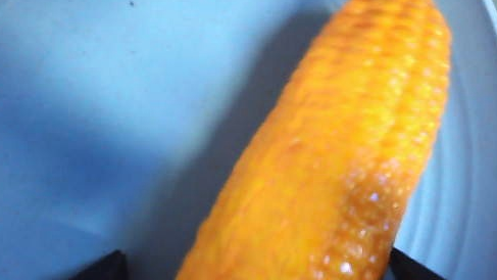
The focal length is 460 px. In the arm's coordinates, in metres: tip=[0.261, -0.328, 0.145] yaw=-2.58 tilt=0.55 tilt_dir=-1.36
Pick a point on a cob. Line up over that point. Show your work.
Cob: pixel (256, 257)
Where the gripper would land: (259, 261)
Offset right in the image ≈ -0.005 m
Offset up in the image ≈ 0.003 m
Image right, in the arm's axes = (cos(yaw), sin(yaw)) = (cos(-2.58), sin(-2.58)) = (-0.846, -0.533)
Image up, in the arm's axes = (-sin(yaw), cos(yaw)) = (0.533, -0.846)
Move = offset right · image right + offset up · image up = -0.005 · (-0.846, -0.533) + 0.003 · (0.533, -0.846) = (0.006, 0.000) m
Goal = tip + move = (0.261, -0.328) + (0.006, 0.000) = (0.267, -0.328) m
Distance to move = √(0.006² + 0.000²) = 0.006 m
Already lined up (within 0.02 m)? 0.006 < 0.02, so yes
